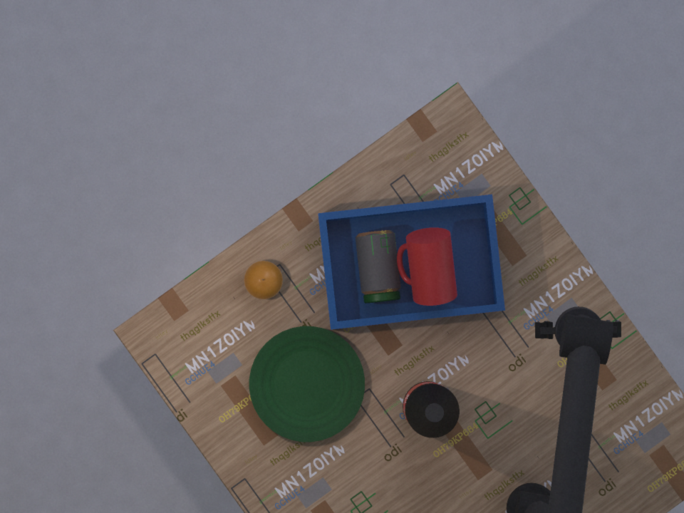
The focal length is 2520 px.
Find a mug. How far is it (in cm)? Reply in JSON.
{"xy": [429, 266], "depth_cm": 424.5}
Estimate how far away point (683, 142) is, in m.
5.171
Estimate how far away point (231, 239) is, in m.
5.165
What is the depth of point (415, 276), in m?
4.266
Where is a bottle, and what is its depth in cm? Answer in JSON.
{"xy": [430, 409], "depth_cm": 406.5}
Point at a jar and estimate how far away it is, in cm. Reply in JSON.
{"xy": [378, 266], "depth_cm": 431.1}
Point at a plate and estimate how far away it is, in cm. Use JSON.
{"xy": [306, 384], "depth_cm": 437.3}
